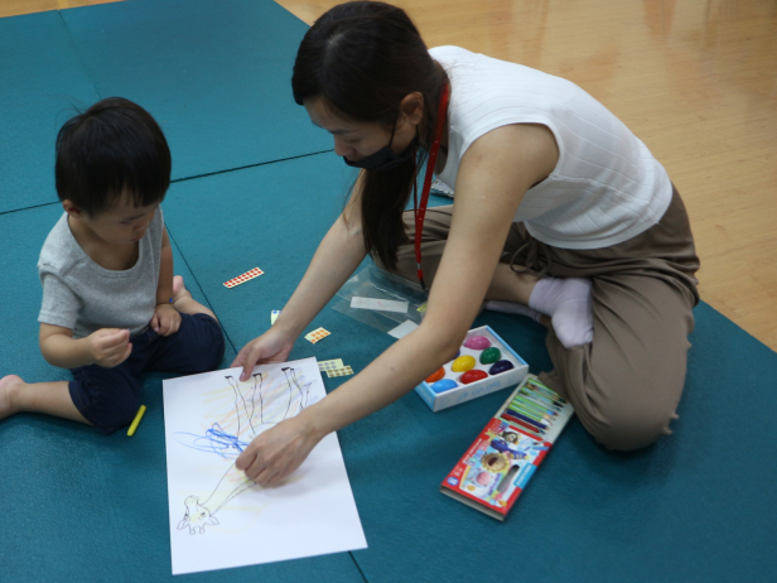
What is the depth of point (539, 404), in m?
1.323
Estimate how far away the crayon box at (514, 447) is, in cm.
124.5
